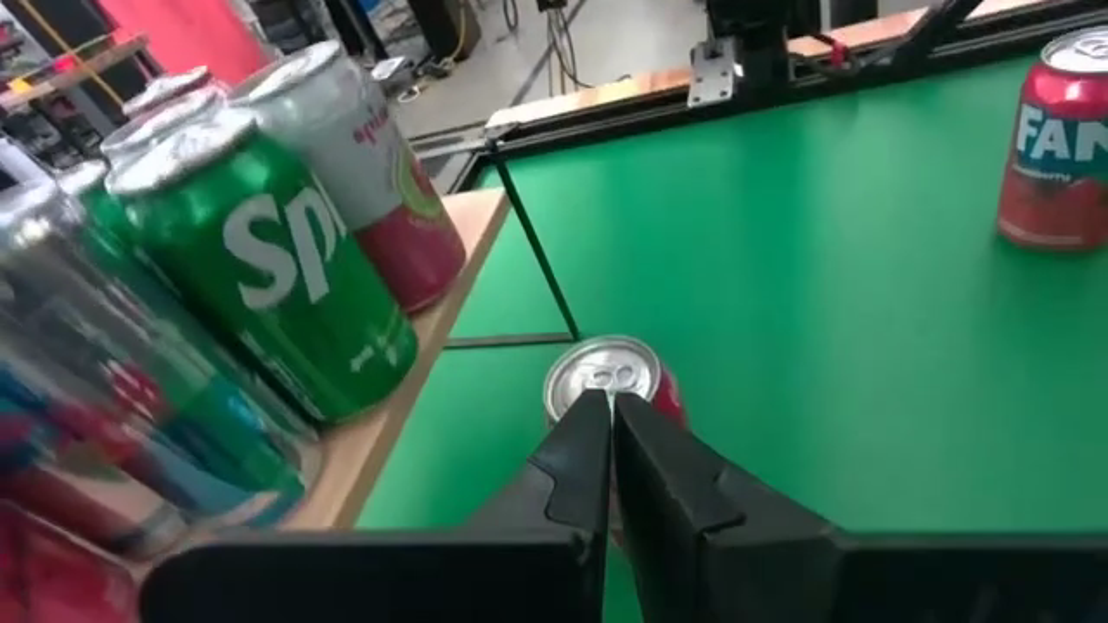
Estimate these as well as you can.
**If the picture were mirrored horizontally, on which side of the green can near (239, 232) would the red strawberry soda can near (613, 364) show up, right or left?**
left

**If the red strawberry soda can near (613, 364) and the green can near (239, 232) traded places in a tray, with the red strawberry soda can near (613, 364) moving to where the green can near (239, 232) is, which way in the image would the red strawberry soda can near (613, 364) move, right or left?**
left

**If a horizontal line swept up the image from its bottom edge, which would it touch first, the red strawberry soda can near (613, 364) or the green can near (239, 232)?**
the red strawberry soda can

